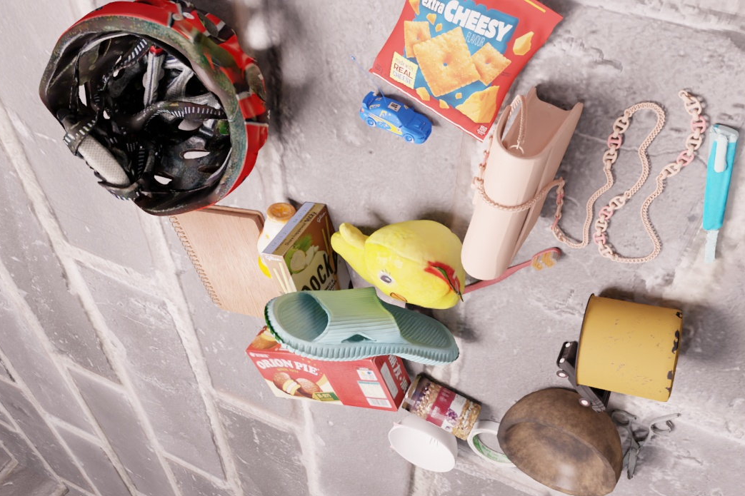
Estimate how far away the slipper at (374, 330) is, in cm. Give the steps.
Edges: (266, 325), (451, 332)
Physical size parallel to the image plane ≈ 22.2 cm
Size in pixels = √((451 - 266)² + (332 - 325)²) = 185 px
Focal length ≈ 660 px
Distance = focal length × physical size / size in pixels = 660 × 22.2 / 185 = 79.2 cm
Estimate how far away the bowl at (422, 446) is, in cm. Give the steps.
Edges: (389, 429), (455, 465)
Physical size parallel to the image plane ≈ 11.9 cm
Size in pixels = √((455 - 389)² + (465 - 429)²) = 75 px
Distance = focal length × physical size / size in pixels = 660 × 11.9 / 75 = 104.7 cm
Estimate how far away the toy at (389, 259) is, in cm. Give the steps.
Edges: (332, 247), (462, 247)
Physical size parallel to the image plane ≈ 15.1 cm
Size in pixels = 462 - 332 = 130 px
Distance = focal length × physical size / size in pixels = 660 × 15.1 / 130 = 76.7 cm
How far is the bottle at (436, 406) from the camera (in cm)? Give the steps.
Edges: (408, 387), (475, 423)
Physical size parallel to the image plane ≈ 11.2 cm
Size in pixels = √((475 - 408)² + (423 - 387)²) = 76 px
Distance = focal length × physical size / size in pixels = 660 × 11.2 / 76 = 97.3 cm
